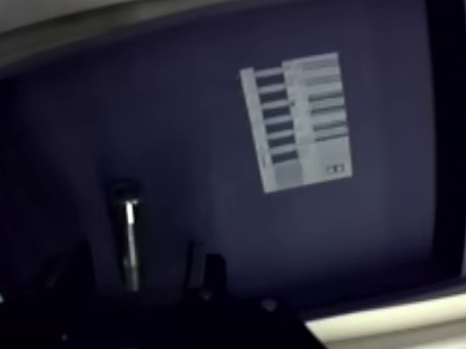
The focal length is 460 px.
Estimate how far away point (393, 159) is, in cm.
17.2
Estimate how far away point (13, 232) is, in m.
0.183
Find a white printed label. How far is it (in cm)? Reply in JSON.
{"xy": [290, 91], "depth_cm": 15.9}
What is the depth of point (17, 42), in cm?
15.8
